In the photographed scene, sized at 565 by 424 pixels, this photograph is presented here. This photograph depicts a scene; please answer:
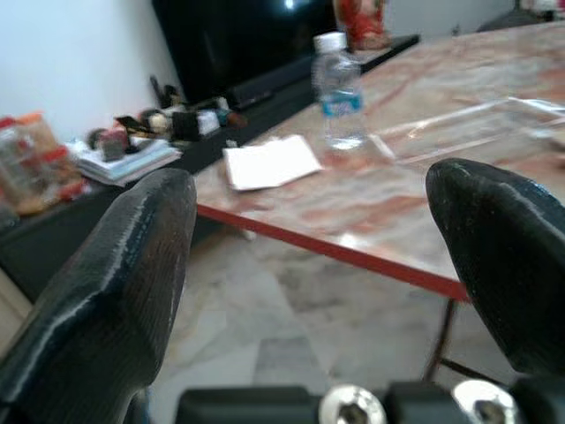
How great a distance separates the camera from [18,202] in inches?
39.08

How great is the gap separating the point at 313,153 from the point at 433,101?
0.219 metres

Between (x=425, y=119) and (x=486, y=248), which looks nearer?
(x=486, y=248)

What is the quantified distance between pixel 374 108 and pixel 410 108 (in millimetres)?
61

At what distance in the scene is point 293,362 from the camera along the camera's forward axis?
103.0 cm

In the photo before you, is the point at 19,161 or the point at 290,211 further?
the point at 19,161

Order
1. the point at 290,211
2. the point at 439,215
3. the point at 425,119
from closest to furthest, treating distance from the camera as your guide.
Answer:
the point at 439,215, the point at 290,211, the point at 425,119

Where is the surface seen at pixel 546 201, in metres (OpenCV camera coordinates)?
(0.049, -0.002, 0.066)

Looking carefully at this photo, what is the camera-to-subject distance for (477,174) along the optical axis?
0.263 feet

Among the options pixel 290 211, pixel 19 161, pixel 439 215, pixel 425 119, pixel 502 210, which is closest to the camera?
pixel 502 210

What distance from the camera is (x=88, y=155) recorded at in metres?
1.188

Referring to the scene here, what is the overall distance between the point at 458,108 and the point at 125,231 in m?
0.542

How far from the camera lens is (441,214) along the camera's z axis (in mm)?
91

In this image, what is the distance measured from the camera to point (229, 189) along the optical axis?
1.533 ft

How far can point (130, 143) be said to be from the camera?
44.19 inches

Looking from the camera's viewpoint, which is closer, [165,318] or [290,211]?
[165,318]

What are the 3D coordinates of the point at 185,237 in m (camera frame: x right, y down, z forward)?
(-0.023, 0.006, 0.085)

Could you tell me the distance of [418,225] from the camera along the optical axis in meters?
0.311

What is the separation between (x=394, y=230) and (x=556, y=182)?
144 millimetres

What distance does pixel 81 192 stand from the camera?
105.0 cm

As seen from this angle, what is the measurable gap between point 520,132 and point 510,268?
409 millimetres

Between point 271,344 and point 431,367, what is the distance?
50.5cm

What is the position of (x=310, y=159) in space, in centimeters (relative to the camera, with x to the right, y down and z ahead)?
(3.9, -6.7, 46.9)
